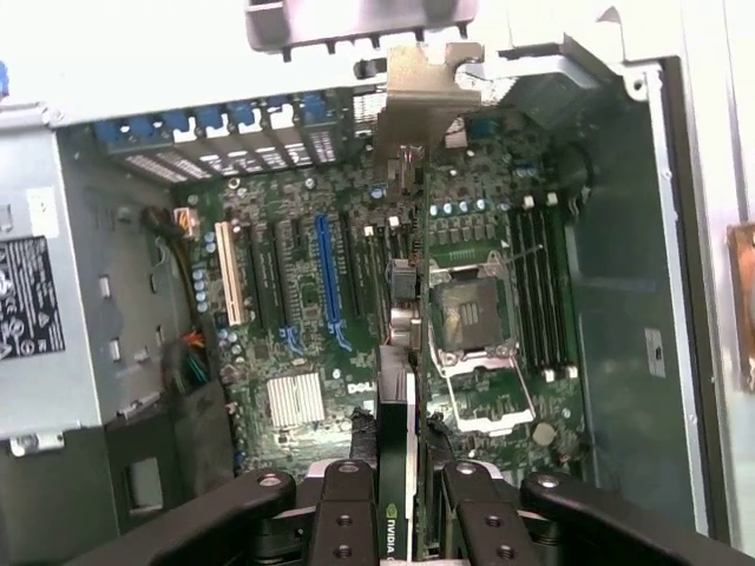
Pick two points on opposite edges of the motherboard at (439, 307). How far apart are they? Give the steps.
Physical size ≈ 30.5 cm
Edge pixels: (220, 351), (567, 282)
Apparent size = sqrt((567 - 220)^2 + (351 - 282)^2) = 354 px
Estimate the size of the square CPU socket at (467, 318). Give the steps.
Physical size ≈ 5.9 cm
Edge pixels: (463, 281), (472, 349)
Apparent size = sqrt((472 - 463)^2 + (349 - 281)^2) = 69 px
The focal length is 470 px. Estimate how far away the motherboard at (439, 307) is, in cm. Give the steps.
Distance = focal length * physical size / apparent size = 470 * 30.5 / 354 = 40.5 cm
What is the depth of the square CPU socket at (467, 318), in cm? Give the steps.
Distance = focal length * physical size / apparent size = 470 * 5.9 / 69 = 40.2 cm
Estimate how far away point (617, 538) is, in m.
0.083
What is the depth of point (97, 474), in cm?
25.3
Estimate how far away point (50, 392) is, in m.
0.252
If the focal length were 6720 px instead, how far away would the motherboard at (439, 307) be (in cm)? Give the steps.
Distance = focal length * physical size / apparent size = 6720 * 30.5 / 354 = 579.0 cm
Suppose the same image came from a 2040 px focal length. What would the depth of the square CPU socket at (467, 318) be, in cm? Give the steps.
Distance = focal length * physical size / apparent size = 2040 * 5.9 / 69 = 174.4 cm
